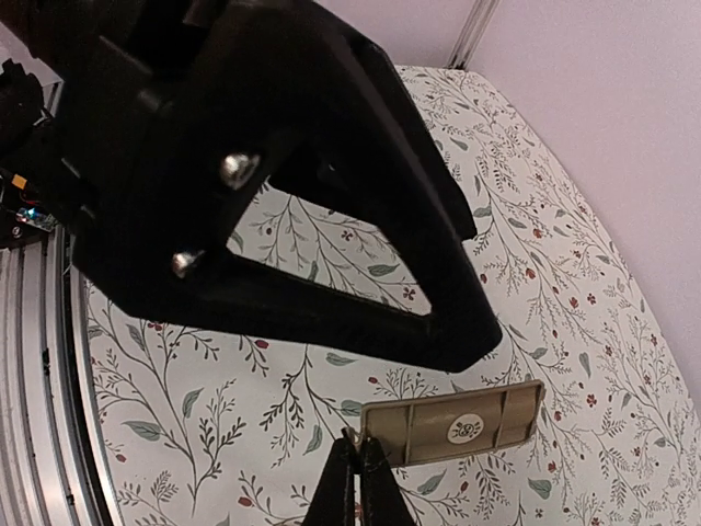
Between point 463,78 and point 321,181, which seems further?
point 463,78

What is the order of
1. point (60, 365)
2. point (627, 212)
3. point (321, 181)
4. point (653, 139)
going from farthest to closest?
point (627, 212)
point (653, 139)
point (60, 365)
point (321, 181)

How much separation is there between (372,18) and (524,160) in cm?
36.5

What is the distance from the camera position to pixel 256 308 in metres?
0.069

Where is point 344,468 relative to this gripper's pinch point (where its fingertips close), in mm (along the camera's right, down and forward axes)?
(-3, -5, -18)

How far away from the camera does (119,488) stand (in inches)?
8.39

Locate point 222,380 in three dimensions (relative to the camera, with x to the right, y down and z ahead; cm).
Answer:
(-10.5, 9.8, 28.2)

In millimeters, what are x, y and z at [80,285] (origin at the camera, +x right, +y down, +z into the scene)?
(-255, 24, 287)

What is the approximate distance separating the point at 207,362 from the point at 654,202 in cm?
62.0

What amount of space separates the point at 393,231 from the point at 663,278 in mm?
608

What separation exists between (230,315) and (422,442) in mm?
65

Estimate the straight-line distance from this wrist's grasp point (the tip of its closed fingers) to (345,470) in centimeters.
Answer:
2.0

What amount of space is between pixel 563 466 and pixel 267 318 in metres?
0.384

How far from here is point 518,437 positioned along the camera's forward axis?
0.100 m

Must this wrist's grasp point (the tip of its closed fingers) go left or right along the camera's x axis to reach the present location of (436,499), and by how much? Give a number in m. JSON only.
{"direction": "right", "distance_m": 0.070}

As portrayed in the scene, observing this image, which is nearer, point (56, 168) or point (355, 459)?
point (56, 168)

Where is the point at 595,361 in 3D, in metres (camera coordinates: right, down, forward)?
(0.295, 0.122, 0.377)

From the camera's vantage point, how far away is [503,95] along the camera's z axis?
65.7cm

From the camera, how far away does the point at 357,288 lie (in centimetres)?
35.7

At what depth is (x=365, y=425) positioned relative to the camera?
0.303 feet

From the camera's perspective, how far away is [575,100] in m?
0.516

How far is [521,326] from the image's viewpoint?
37.9 cm

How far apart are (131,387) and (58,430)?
80 mm

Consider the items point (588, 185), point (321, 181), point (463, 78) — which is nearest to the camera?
point (321, 181)

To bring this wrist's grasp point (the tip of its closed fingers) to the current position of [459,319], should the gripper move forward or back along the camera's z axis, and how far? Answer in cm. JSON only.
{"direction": "back", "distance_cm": 2.0}

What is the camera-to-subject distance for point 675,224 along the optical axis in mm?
407
